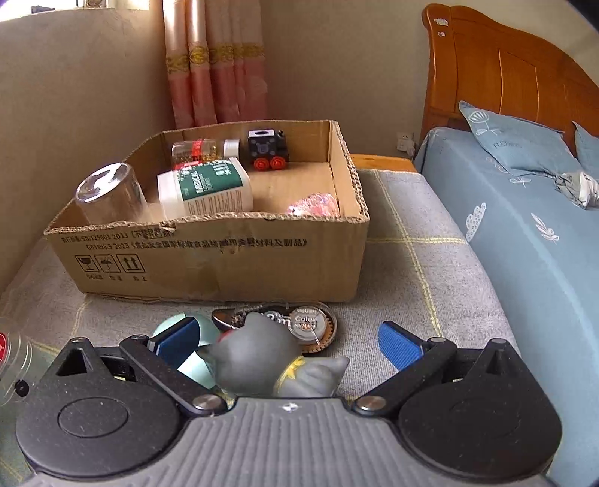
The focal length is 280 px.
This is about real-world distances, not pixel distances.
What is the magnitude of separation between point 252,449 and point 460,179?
955 millimetres

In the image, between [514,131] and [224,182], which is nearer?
[224,182]

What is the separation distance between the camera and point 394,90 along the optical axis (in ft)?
3.50

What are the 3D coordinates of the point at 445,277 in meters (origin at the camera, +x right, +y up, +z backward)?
(0.138, -0.017, -0.221)

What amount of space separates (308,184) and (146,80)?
0.54 meters

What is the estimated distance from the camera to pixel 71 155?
344 mm

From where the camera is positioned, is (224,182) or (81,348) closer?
(81,348)

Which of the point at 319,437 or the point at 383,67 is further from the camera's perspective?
the point at 383,67

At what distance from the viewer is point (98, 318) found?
0.19 m

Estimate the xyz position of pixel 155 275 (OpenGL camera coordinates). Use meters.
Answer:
(-0.098, -0.013, -0.185)

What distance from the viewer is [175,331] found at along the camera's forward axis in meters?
0.11

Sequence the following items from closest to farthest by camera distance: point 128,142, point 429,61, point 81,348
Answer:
point 81,348, point 128,142, point 429,61

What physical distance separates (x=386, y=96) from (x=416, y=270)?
47.41 inches

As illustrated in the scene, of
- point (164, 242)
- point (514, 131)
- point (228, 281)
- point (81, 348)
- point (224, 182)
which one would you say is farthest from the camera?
point (514, 131)

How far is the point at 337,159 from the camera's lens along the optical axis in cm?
28.2

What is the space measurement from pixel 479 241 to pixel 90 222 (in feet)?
2.73

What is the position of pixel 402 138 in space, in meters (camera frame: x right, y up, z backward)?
(0.555, 0.592, -1.220)

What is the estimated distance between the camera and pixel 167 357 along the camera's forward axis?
0.10m

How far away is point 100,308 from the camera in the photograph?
0.20 m

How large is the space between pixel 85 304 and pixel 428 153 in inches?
48.32

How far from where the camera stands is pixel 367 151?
1.30m

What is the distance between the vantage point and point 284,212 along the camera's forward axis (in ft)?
0.89

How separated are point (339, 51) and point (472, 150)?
2.336 ft
